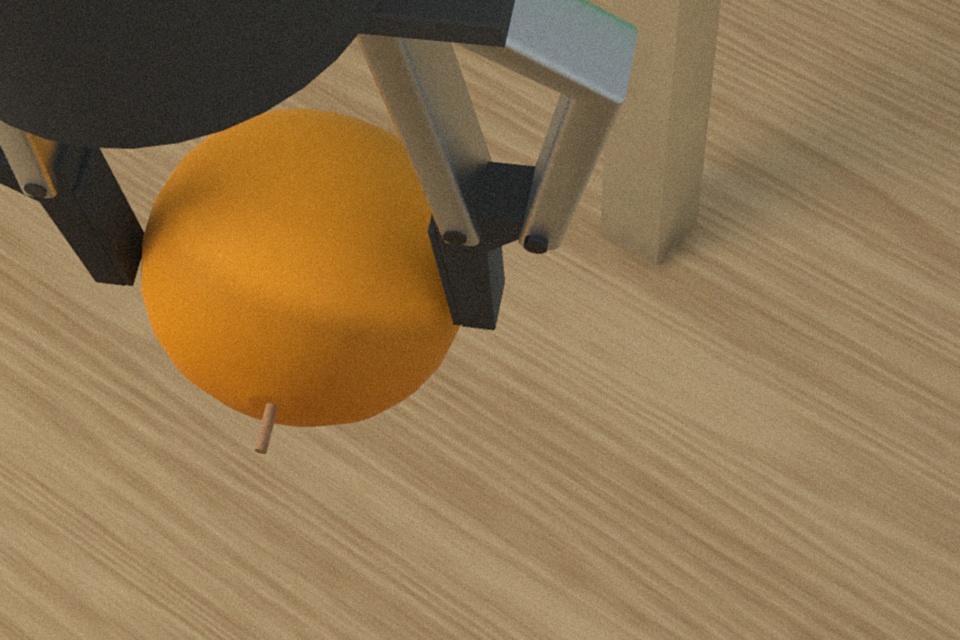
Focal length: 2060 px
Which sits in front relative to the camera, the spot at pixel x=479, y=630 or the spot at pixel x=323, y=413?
spot at pixel x=323, y=413

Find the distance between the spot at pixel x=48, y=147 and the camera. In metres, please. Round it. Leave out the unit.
0.4

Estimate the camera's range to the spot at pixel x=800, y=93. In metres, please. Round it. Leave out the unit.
1.9

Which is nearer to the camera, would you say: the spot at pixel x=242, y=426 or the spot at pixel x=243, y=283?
spot at pixel x=243, y=283

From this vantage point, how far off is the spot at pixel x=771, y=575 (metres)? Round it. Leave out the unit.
1.6

